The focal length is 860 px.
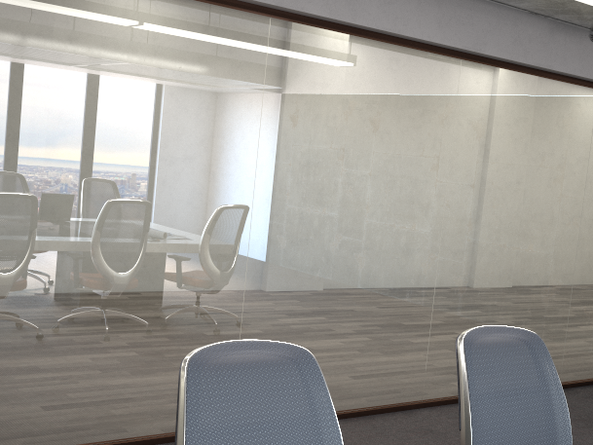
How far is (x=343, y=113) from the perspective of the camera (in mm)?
5232

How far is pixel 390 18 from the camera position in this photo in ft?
17.1

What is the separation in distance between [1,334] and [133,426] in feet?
2.99

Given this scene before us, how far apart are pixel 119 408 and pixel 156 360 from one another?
1.03 ft

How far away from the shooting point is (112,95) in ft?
14.3

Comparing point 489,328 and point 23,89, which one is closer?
point 489,328

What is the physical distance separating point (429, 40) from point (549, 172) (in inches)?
66.5

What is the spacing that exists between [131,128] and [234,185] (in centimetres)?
69

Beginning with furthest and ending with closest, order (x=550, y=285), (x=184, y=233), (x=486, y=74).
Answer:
(x=550, y=285) > (x=486, y=74) > (x=184, y=233)

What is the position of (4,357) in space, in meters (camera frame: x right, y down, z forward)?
(-1.41, 0.65, 4.20)

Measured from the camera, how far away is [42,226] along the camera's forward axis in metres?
4.23

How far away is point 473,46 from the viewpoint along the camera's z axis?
18.5ft

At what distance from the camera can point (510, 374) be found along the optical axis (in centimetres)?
266

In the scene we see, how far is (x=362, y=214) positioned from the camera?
5.42 m

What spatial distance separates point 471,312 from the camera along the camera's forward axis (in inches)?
242

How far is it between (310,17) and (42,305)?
218 centimetres

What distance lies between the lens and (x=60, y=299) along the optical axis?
432cm

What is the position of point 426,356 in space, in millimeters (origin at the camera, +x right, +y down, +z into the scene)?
(901, 928, 5922)

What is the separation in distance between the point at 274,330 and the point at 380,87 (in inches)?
64.7

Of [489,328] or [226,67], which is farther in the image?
[226,67]

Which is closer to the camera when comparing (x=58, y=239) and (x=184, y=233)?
(x=58, y=239)

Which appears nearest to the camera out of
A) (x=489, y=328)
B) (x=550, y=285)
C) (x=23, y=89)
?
(x=489, y=328)

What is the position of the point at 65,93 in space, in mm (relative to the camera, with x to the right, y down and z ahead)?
(-1113, -620, 4218)
